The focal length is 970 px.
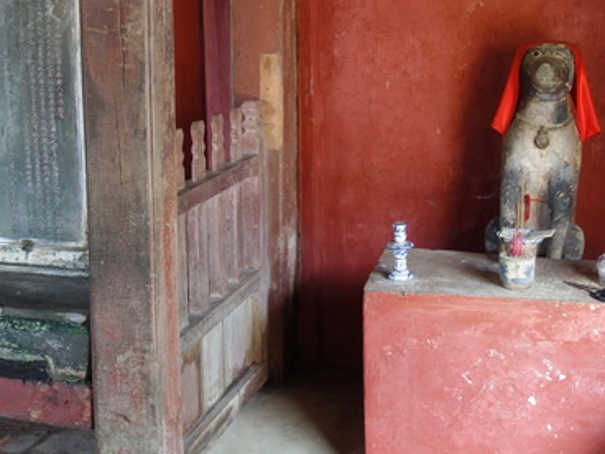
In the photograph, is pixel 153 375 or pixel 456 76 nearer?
pixel 153 375

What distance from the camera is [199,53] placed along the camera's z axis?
531 cm

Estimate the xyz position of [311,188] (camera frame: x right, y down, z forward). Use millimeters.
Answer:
(51, -211, 5246)

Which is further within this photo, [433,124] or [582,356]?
[433,124]

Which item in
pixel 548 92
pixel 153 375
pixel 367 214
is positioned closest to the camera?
pixel 153 375

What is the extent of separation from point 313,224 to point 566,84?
5.34 feet

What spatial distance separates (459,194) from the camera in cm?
502

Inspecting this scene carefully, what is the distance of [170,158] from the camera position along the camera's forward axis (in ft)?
11.4

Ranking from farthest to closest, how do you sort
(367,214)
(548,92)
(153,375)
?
1. (367,214)
2. (548,92)
3. (153,375)

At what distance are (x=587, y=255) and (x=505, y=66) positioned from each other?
1043 mm

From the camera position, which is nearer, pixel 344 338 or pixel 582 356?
pixel 582 356

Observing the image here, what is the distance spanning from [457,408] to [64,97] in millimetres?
2510

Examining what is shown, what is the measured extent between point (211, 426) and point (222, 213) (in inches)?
37.5

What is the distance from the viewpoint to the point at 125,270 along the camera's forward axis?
3481 millimetres

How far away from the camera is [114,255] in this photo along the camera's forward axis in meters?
3.49

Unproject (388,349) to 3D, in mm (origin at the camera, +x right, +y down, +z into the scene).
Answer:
(345, 484, 3863)

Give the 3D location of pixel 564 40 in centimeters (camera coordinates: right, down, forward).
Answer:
(130, -92, 468)

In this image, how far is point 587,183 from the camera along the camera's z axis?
480 cm

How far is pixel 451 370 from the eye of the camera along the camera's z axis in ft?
12.5

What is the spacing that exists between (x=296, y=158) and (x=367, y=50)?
68 cm

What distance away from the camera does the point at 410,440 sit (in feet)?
12.9

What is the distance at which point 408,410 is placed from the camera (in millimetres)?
3915

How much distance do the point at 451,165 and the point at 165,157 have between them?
201cm
